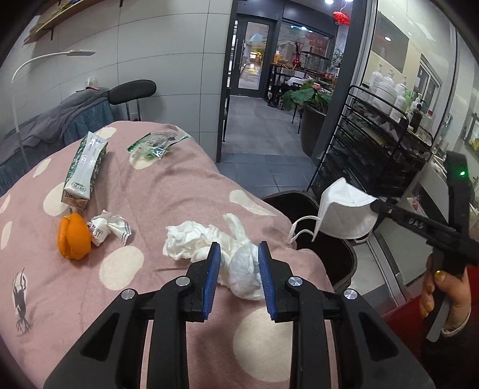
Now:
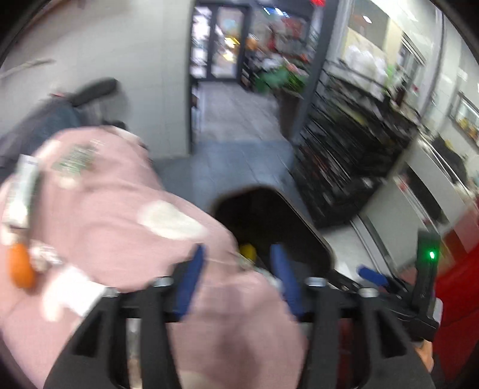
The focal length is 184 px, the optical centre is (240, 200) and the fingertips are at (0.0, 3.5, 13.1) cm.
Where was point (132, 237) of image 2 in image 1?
[230, 213]
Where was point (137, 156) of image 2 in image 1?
[204, 152]
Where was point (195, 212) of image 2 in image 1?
[262, 203]
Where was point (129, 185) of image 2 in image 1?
[214, 174]
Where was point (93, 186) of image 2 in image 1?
[176, 170]
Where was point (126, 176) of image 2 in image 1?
[207, 166]
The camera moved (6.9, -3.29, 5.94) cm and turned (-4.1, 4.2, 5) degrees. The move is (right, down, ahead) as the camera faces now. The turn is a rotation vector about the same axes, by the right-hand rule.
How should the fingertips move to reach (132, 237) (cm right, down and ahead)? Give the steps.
In image 1: (230, 213)
Lens distortion: too large to triangulate
Estimated depth ≈ 14.2 cm
Right of the camera ≈ -9.6 cm
Down from the camera ≈ 3.3 cm
From the fingertips = (right, down, depth) - fingertips = (-9.6, 3.3, 14.2) - (0.0, 3.5, 13.1) = (-9.6, -0.2, 1.1) cm
Is that point where the fingertips would close? no
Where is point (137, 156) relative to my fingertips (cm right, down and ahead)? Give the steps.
In image 1: (204, 152)
Lens distortion: too large to triangulate
Estimated depth ≈ 25.8 cm
Right of the camera ≈ -16.7 cm
Down from the camera ≈ -7.2 cm
From the fingertips = (right, down, depth) - fingertips = (-16.7, -7.2, 25.8) - (0.0, 3.5, 13.1) = (-16.7, -10.7, 12.7) cm
Is that point where the fingertips would close? no
